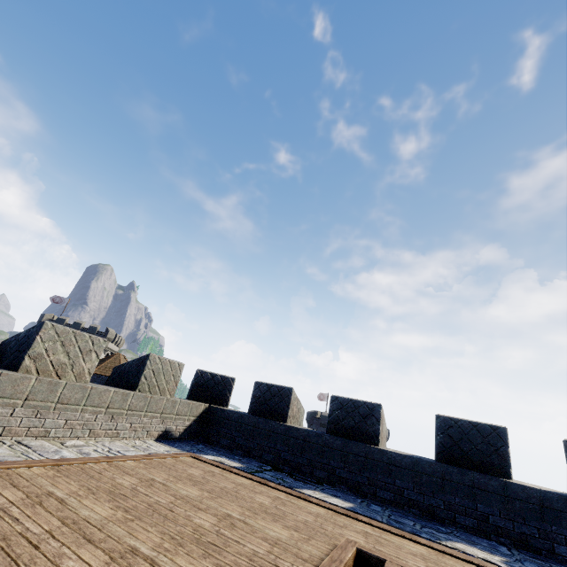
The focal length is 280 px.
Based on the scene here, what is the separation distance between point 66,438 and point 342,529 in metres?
5.30

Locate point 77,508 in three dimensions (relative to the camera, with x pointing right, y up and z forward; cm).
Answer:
(-223, -244, 307)

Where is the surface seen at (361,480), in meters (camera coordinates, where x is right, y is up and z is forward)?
(1.77, -4.51, 6.49)

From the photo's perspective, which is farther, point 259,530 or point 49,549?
point 259,530

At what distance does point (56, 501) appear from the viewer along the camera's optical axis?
3105 mm

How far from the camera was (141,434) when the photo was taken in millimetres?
6941

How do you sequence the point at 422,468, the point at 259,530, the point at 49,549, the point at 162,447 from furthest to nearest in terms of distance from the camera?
1. the point at 162,447
2. the point at 422,468
3. the point at 259,530
4. the point at 49,549

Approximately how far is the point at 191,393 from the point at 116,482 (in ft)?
17.4

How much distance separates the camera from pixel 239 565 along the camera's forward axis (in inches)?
106

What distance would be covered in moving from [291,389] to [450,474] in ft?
13.7

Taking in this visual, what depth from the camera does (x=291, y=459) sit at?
24.0 feet

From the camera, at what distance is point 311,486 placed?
6.14m

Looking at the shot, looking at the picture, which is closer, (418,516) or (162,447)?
(418,516)

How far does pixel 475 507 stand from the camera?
18.1 ft

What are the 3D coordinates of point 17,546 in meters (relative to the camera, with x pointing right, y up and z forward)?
(-2.14, -2.11, 2.28)

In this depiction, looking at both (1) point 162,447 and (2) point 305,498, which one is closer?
(2) point 305,498

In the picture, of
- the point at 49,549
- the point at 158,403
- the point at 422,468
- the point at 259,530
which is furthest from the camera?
the point at 158,403

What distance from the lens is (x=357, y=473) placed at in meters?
6.57

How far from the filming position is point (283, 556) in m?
3.02

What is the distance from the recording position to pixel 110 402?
627 centimetres

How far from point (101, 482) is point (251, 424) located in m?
4.72

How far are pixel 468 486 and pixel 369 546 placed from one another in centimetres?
325

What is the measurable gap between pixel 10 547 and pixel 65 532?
43cm
